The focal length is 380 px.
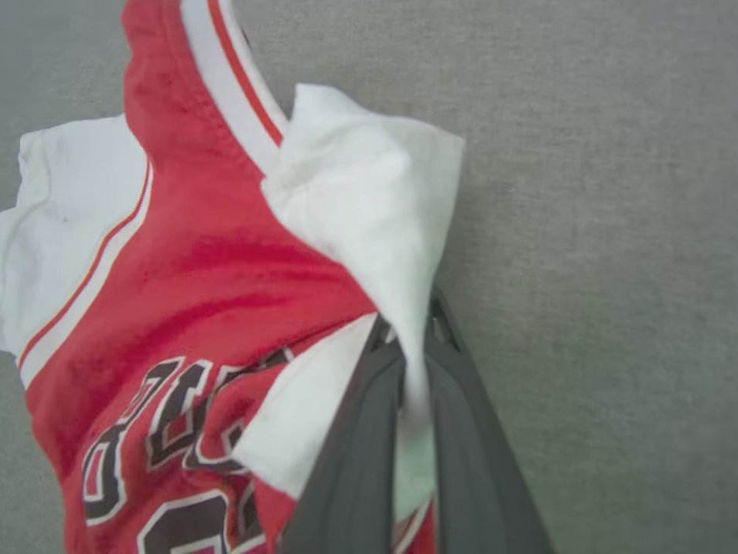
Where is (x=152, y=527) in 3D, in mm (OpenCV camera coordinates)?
(-75, 87, 136)

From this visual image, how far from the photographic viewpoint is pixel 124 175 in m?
0.205

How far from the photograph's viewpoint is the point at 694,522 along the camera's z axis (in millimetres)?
105

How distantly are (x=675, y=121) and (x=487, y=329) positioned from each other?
116mm

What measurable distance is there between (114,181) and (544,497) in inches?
9.58

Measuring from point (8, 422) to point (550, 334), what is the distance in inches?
10.23

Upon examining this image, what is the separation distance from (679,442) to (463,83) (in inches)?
6.56

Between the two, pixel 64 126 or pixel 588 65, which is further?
pixel 64 126

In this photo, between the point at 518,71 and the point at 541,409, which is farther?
the point at 518,71

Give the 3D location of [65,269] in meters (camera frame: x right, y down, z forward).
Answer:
(-0.149, -0.004, 0.196)

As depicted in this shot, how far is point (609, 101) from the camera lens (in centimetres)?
14.6

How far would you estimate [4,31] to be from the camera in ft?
1.061

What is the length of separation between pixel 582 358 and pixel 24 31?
45.9 centimetres

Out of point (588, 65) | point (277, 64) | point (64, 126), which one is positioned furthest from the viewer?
point (64, 126)

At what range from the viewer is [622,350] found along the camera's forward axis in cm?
12.1

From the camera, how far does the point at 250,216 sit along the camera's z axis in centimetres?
14.6

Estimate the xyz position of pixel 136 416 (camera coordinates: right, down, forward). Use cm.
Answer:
(-7.9, 4.7, 13.5)

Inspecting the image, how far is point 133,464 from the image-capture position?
0.429ft

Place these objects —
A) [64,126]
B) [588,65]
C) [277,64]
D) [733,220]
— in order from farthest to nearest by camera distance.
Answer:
[64,126] → [277,64] → [588,65] → [733,220]

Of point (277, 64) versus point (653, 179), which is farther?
point (277, 64)

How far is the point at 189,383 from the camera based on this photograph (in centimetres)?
13.5

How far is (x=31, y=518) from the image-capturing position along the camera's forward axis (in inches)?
7.27

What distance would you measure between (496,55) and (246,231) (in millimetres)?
139
